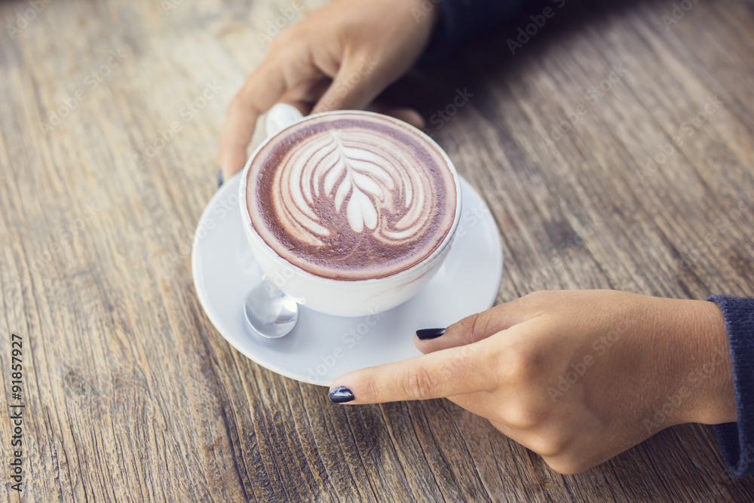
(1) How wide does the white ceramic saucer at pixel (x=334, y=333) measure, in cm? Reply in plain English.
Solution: Probably around 15.0 centimetres.
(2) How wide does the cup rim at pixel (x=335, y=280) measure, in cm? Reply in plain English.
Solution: My estimate is 10.3 centimetres.
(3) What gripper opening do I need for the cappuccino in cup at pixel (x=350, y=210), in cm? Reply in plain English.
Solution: Probably around 9.7 centimetres.
